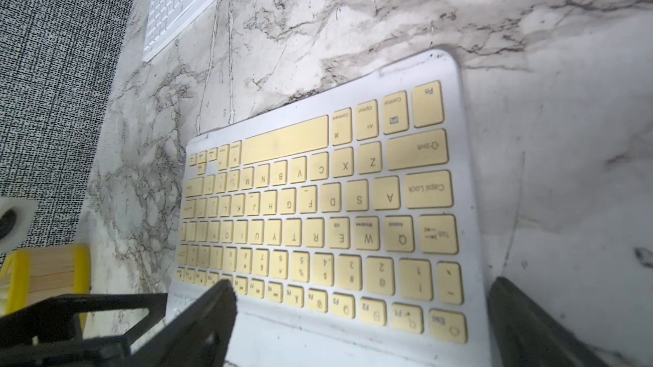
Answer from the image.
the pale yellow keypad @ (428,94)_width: 1.3 cm
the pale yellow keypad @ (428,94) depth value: 12.0 cm
